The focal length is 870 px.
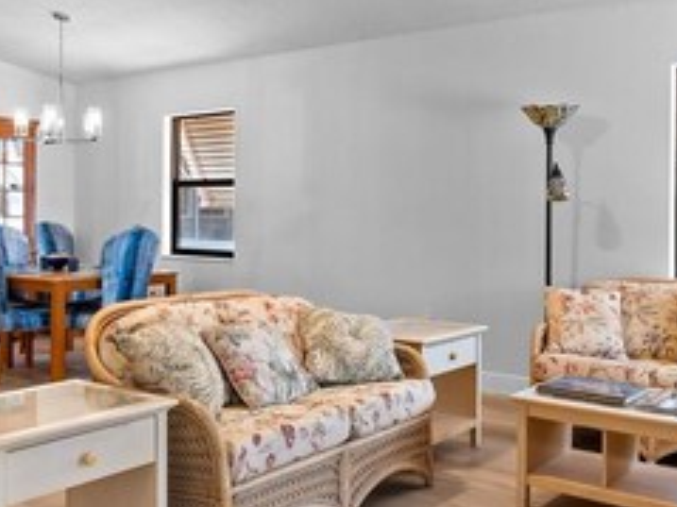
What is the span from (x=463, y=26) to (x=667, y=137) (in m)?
1.56

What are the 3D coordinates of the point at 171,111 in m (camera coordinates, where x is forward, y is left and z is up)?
(7.61, 1.46, 1.24)

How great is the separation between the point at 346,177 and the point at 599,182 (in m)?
1.94

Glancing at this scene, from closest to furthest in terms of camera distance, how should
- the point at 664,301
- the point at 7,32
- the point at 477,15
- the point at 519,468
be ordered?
1. the point at 519,468
2. the point at 664,301
3. the point at 477,15
4. the point at 7,32

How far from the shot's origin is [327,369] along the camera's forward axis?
12.1 feet

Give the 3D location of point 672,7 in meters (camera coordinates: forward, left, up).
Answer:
(4.88, -1.90, 1.40)

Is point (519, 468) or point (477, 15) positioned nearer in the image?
point (519, 468)

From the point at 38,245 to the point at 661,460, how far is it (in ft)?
19.1

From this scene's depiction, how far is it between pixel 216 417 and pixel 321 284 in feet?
12.2

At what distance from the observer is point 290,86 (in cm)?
668

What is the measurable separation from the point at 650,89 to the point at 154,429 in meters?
3.60

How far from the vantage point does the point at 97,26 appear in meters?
6.59

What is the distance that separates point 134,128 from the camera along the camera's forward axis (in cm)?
796

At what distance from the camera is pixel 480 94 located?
5.65 m

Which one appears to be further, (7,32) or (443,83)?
(7,32)

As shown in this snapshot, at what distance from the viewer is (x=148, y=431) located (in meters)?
2.73

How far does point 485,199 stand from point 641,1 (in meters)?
1.52

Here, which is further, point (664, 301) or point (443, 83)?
point (443, 83)

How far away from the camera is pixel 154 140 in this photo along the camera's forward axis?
7.80 metres

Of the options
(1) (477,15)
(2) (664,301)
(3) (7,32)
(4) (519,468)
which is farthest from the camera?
(3) (7,32)

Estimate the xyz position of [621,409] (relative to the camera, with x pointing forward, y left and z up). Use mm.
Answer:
(3243, -1062, -582)

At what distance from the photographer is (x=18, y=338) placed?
6.89 m

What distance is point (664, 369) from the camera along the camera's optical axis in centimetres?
417
